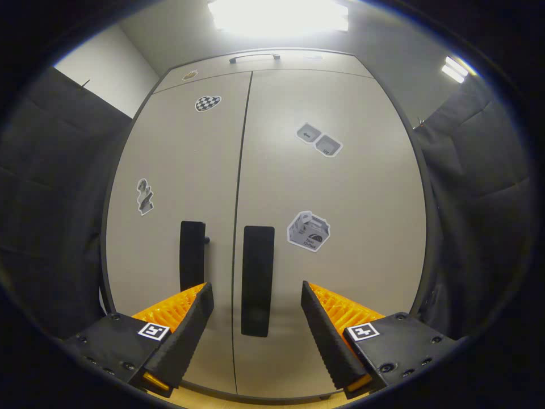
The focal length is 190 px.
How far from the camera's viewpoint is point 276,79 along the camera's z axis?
257 mm

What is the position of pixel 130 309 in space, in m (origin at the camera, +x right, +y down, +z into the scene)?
(-0.241, 0.206, 0.191)

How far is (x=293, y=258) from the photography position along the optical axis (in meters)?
0.19

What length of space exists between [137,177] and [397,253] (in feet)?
1.30

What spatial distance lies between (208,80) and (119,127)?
235mm

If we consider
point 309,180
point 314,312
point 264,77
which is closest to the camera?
point 314,312

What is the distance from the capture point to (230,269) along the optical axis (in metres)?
0.20

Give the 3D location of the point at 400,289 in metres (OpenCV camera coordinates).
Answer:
(0.169, 0.122, 0.167)

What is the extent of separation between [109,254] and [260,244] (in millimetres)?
279

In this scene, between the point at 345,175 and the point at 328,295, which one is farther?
the point at 345,175

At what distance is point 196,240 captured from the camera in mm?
164

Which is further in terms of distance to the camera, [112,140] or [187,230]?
[112,140]

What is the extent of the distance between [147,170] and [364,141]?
32.7 cm

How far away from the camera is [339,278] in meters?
0.18

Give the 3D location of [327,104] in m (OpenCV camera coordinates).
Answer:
(0.088, -0.175, 0.234)

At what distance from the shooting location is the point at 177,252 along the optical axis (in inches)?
8.12

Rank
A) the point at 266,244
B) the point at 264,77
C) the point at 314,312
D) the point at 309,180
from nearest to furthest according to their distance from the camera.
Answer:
the point at 314,312 < the point at 266,244 < the point at 309,180 < the point at 264,77

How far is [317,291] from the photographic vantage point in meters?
0.13

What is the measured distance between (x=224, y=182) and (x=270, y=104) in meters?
0.16

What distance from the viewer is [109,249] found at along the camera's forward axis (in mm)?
211

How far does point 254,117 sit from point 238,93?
8.1 cm

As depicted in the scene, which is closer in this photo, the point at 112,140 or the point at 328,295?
the point at 328,295

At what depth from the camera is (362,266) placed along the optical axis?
182 millimetres
